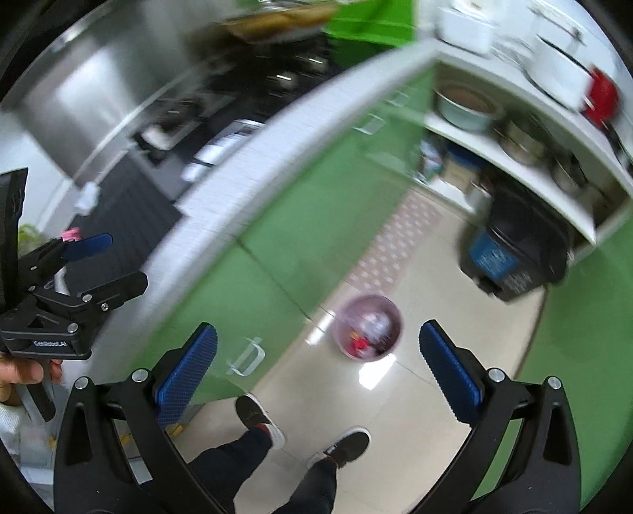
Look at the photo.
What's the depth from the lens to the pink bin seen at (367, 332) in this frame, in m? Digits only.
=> 0.826
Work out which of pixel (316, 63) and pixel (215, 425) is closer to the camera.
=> pixel (316, 63)
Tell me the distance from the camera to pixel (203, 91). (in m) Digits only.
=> 0.485
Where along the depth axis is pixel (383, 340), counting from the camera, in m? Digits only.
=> 0.805
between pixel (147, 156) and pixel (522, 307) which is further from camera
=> pixel (522, 307)
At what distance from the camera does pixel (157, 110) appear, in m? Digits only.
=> 0.493
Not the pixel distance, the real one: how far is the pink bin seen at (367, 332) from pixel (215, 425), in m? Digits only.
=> 0.798
